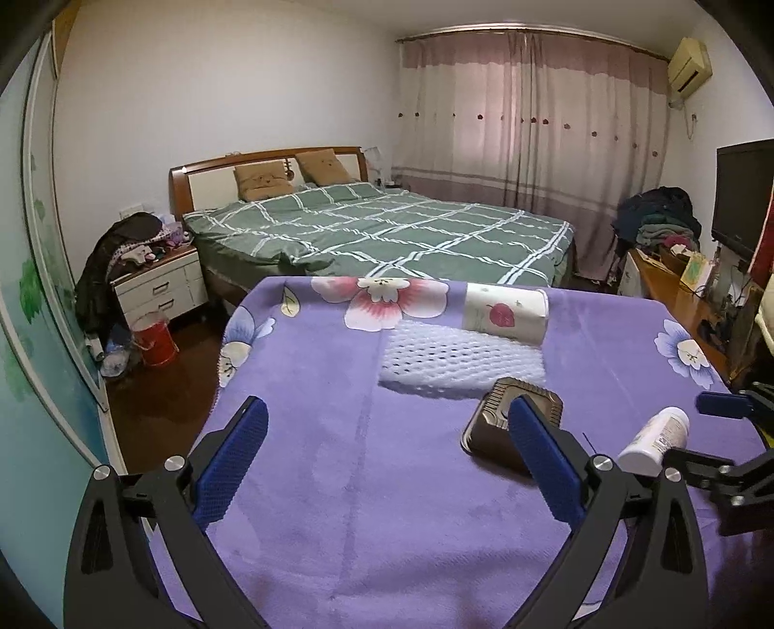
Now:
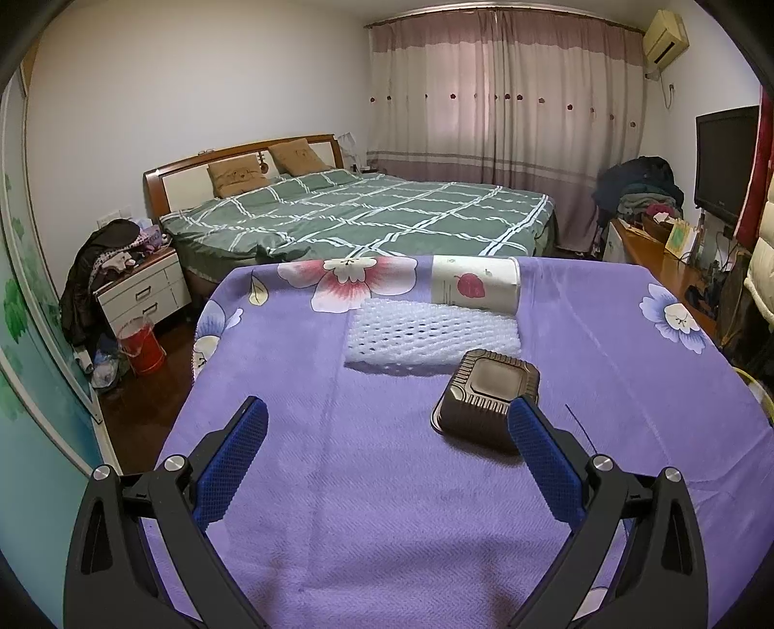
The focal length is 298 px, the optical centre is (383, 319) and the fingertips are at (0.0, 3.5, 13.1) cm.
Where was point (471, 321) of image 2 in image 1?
[501, 349]
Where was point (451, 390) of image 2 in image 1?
[483, 414]
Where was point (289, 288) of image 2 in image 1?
[321, 302]
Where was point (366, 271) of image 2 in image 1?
[399, 292]
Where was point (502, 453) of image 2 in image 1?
[525, 475]
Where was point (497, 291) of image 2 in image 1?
[526, 321]
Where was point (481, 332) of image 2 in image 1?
[509, 360]
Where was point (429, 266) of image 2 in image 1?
[462, 293]
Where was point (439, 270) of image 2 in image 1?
[473, 299]
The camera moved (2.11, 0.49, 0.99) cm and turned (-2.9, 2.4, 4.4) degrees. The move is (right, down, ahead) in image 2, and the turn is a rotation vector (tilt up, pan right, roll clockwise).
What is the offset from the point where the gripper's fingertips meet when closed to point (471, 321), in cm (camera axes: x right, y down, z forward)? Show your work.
In image 1: (501, 349)
Lens distortion: too large to triangulate
Depth by eye ≈ 25.2 cm
Right of the camera ≈ 7.7 cm
Down from the camera ≈ 0.1 cm
From the fingertips = (right, down, depth) - fingertips = (7.7, 0.1, 25.2) - (0.0, 3.5, 13.1) = (7.7, -3.4, 12.1) cm
Between the fingers? no
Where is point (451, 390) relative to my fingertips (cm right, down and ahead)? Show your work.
In image 1: (483, 414)
Lens distortion: too large to triangulate
Depth by eye ≈ 17.8 cm
Right of the camera ≈ 4.2 cm
Down from the camera ≈ 4.4 cm
From the fingertips = (right, down, depth) - fingertips = (4.2, 4.4, 17.8) - (0.0, 3.5, 13.1) = (4.2, 0.9, 4.7) cm
Between the fingers? no
